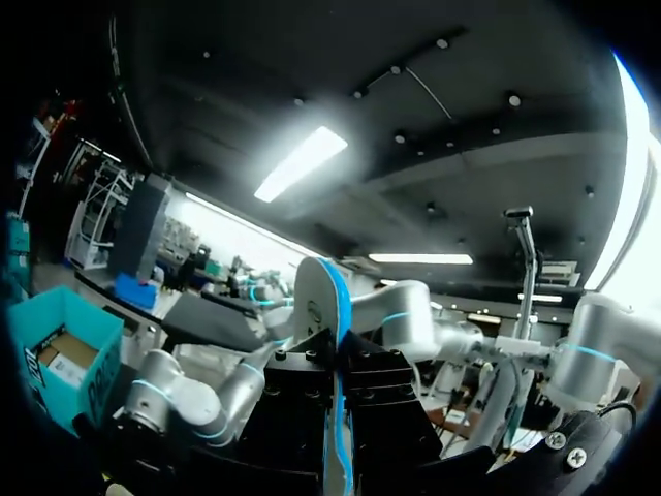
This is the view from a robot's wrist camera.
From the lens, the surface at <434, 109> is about 5.3 ft away.
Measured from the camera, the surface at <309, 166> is 6.9 ft away.
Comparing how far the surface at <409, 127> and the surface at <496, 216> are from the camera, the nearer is the surface at <409, 127>.
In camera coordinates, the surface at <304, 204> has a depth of 13.0 ft.
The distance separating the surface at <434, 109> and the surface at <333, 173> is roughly 5.9 ft.
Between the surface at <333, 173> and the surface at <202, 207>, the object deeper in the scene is the surface at <202, 207>.
